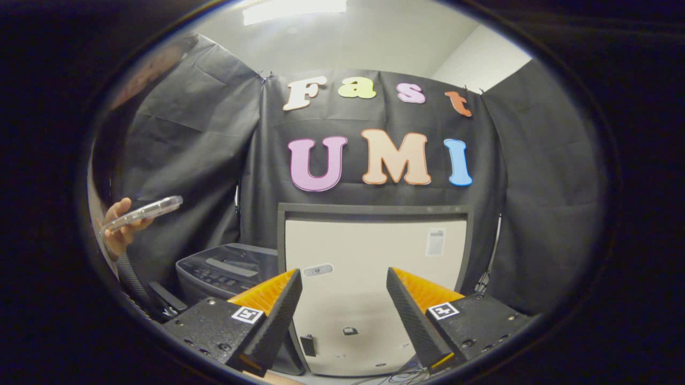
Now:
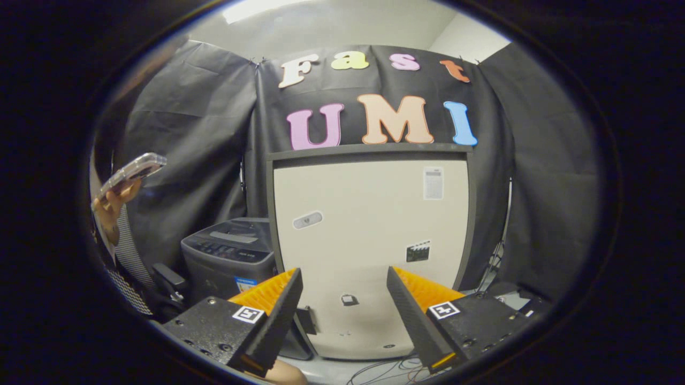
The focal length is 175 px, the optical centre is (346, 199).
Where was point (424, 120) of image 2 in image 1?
[423, 159]
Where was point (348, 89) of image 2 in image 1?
[353, 120]
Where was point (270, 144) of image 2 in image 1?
[269, 170]
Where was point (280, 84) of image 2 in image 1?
[285, 106]
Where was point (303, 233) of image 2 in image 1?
[312, 280]
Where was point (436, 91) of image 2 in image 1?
[438, 127]
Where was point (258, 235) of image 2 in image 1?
[258, 268]
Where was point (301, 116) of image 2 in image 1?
[303, 146]
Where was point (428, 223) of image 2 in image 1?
[426, 275]
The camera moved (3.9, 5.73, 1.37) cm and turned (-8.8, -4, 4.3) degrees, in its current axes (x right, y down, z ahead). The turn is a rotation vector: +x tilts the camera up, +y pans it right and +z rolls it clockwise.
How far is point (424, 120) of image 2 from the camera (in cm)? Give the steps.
Same point in image 1: (423, 159)
Lens distortion: too large to triangulate
Depth by eye ≈ 67.6 cm
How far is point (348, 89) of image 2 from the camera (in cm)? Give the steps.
Same point in image 1: (353, 120)
Lens distortion: too large to triangulate
Depth by eye ≈ 71.6 cm
